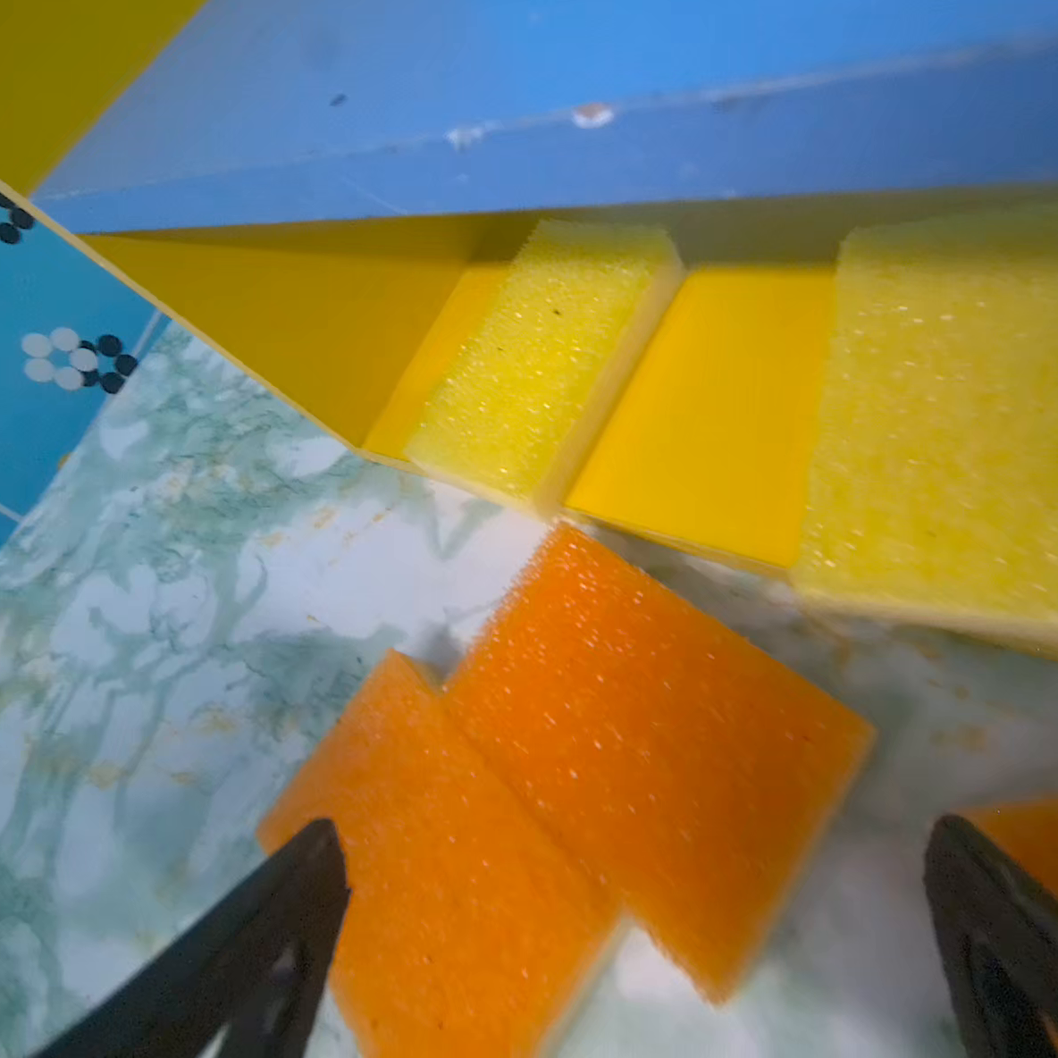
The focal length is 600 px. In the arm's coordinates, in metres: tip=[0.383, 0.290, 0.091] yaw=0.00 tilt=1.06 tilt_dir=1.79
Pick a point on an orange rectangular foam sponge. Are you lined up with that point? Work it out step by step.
Orange rectangular foam sponge: at (677, 754)
Where the gripper would land, going straight down: (704, 875)
Gap right in the image ≈ -0.005 m
Gap up in the image ≈ 0.025 m
Image right, in the arm's axes = (cos(yaw), sin(yaw)) = (cos(0.00), sin(0.00)) = (1.000, 0.000)
Image up, in the arm's axes = (-sin(yaw), cos(yaw)) = (0.000, 1.000)
Move = gap right × image right + gap up × image up = -0.005 × (1.000, 0.000) + 0.025 × (0.000, 1.000) = (-0.005, 0.025) m
Goal = tip + move = (0.383, 0.290) + (-0.005, 0.025) = (0.378, 0.315) m
Distance to move = √((-0.005)² + 0.025²) = 0.025 m
Lined up (within 0.02 m)? 0.025 ≥ 0.02, so no
